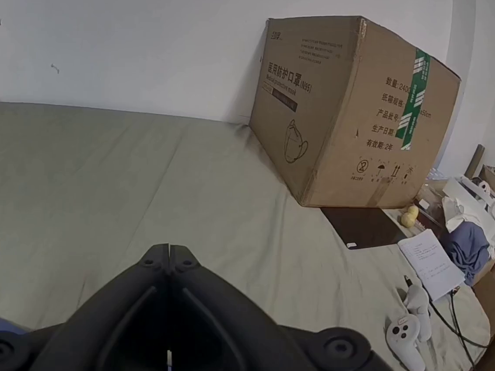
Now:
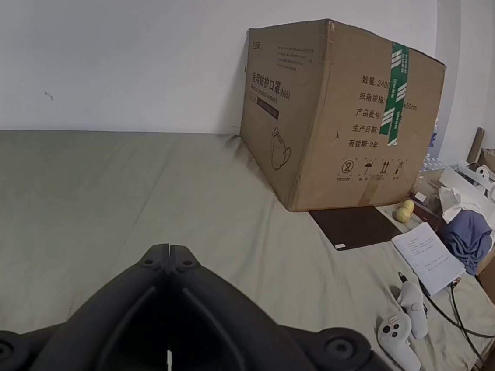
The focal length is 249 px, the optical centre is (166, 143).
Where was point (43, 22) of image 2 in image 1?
out of view
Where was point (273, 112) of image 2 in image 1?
[290, 104]
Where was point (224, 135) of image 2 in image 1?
[234, 124]
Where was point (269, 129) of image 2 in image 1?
[284, 121]
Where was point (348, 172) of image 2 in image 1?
[362, 172]
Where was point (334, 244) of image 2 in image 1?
[346, 243]
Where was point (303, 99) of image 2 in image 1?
[327, 94]
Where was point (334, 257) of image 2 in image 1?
[346, 256]
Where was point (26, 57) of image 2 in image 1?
[34, 28]
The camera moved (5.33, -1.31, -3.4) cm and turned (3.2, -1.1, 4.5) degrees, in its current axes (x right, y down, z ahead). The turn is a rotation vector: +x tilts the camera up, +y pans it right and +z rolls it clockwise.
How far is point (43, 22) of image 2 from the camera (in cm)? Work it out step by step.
Same point in image 1: out of view, so can't triangulate
Estimated depth ≈ 97.6 cm
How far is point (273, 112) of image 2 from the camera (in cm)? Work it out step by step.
Same point in image 1: (290, 104)
Lens distortion: too large to triangulate
Estimated depth ≈ 76.8 cm
